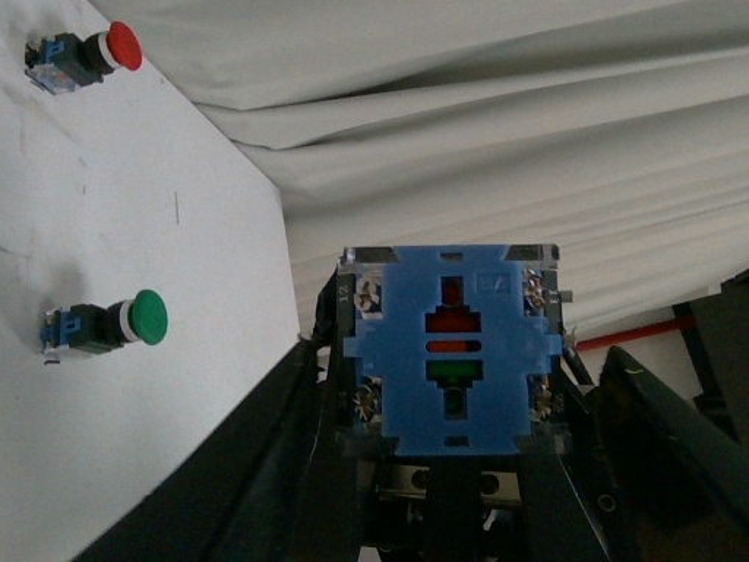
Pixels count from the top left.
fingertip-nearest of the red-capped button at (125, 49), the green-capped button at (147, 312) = green-capped button
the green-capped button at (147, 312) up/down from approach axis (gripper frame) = down: 18.0 cm
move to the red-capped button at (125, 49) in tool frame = left: 21.9 cm / down: 4.0 cm / forward: 37.2 cm
